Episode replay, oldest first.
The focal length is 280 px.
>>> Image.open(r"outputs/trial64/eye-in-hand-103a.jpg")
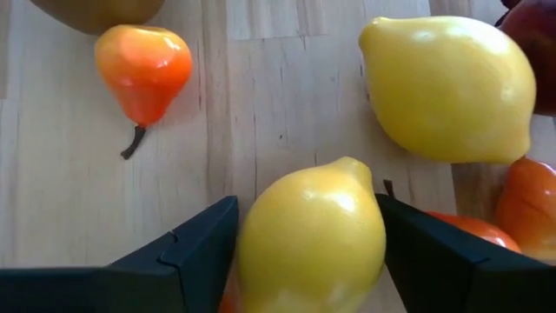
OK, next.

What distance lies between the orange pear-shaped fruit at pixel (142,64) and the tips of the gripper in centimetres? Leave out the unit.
8
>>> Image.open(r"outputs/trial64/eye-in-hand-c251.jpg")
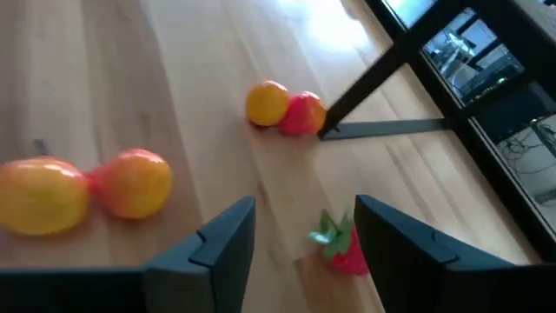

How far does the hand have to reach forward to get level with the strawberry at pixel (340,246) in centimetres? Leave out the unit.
3
